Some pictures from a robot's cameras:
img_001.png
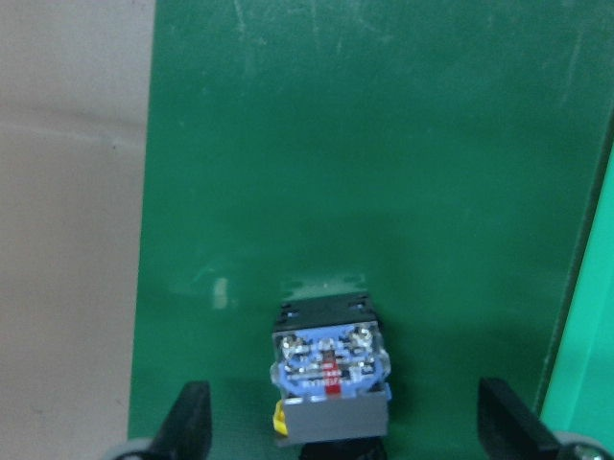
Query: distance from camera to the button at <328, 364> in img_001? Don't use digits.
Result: Fourteen centimetres.
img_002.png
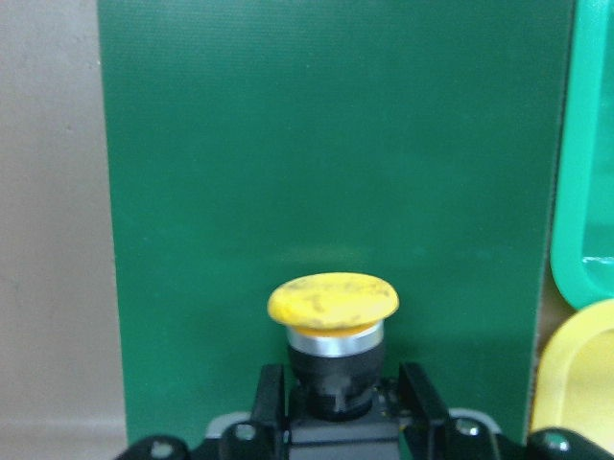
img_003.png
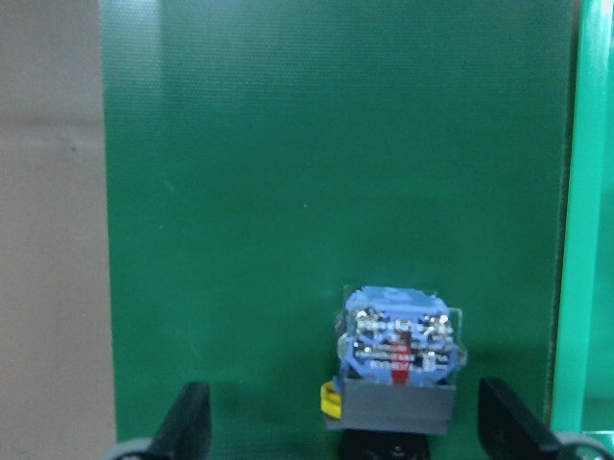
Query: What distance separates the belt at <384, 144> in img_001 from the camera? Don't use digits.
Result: Fifteen centimetres.
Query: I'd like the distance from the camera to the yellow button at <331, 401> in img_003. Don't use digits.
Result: Fifteen centimetres.
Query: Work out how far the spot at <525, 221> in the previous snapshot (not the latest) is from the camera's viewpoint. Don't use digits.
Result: Fifteen centimetres.
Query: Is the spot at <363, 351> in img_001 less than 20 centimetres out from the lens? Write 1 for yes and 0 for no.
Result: 1
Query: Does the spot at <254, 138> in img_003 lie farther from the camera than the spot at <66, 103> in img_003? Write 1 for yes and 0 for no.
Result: 0
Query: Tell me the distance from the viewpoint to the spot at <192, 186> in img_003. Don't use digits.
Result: Fourteen centimetres.
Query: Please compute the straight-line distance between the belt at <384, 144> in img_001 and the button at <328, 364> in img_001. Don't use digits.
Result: Seven centimetres.
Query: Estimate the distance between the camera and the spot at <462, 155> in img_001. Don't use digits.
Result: Fifteen centimetres.
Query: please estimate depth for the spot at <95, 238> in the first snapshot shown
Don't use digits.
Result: Twenty-three centimetres.
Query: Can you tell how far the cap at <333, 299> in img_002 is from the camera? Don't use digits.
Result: Fourteen centimetres.
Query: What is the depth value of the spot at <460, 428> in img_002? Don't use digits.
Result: Eleven centimetres.
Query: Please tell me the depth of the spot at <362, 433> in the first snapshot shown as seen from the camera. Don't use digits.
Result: Fourteen centimetres.
